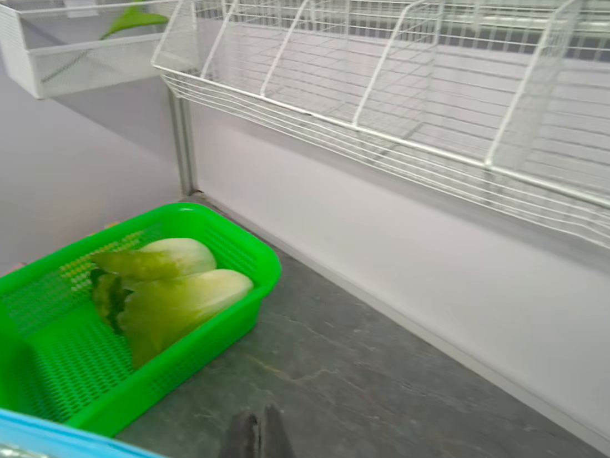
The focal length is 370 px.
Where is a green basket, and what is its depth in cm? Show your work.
Position in the image: (252, 250)
Edges: (74, 243), (152, 407)
Apparent size = sqrt((152 - 74)**2 + (407 - 243)**2) = 182 px
Real size ~ 25.0 cm
Depth = focal length * real size / apparent size = 370 * 25.0 / 182 = 50.8 cm
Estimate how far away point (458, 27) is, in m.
0.373
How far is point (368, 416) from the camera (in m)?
0.432
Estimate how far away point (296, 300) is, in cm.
58.2
